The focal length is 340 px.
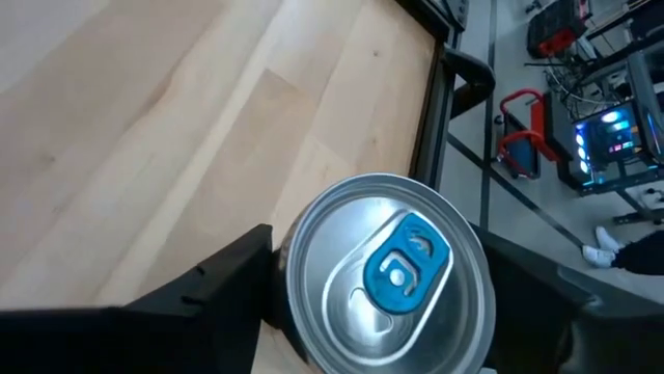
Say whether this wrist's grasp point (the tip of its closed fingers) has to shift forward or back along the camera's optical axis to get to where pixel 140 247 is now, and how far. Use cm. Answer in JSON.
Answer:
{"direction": "forward", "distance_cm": 6.4}

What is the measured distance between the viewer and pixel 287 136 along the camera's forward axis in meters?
0.241

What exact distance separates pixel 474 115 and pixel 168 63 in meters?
2.181

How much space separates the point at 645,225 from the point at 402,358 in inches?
155.99

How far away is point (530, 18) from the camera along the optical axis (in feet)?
10.436

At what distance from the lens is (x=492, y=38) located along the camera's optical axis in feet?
8.518

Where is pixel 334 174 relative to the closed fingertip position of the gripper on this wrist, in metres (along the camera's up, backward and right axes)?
(0.028, -0.146, -0.005)

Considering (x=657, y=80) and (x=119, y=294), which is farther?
(x=657, y=80)

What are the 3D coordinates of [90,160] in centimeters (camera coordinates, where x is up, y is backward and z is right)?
(1.4, -17.1, -12.0)

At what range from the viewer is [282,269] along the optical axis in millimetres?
86

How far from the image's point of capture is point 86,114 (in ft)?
0.576

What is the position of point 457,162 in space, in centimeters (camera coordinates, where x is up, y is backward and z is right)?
(13.5, -184.9, 71.0)

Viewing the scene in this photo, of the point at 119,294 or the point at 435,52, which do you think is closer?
the point at 119,294

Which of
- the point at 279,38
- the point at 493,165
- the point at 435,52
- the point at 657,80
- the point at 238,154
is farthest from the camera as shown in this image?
the point at 657,80

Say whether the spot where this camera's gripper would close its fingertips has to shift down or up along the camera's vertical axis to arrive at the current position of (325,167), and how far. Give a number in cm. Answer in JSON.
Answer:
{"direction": "up", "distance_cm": 3.3}

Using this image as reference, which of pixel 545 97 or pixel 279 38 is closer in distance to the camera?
pixel 279 38

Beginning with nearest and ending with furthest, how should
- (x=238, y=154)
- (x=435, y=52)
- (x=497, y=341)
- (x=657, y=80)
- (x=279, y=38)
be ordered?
(x=497, y=341)
(x=238, y=154)
(x=279, y=38)
(x=435, y=52)
(x=657, y=80)

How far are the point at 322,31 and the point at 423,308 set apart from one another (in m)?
0.264

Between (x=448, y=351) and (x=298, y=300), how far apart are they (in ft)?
0.135

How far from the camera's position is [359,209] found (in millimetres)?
98

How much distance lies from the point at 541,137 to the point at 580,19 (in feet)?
5.086

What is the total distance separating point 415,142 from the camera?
31.8 centimetres

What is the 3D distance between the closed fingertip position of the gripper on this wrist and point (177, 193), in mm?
125

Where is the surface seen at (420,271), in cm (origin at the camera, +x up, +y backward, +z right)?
(-2.3, -9.3, 2.6)

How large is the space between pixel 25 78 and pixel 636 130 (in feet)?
10.612

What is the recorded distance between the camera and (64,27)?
0.593ft

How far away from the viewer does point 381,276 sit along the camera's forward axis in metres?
0.092
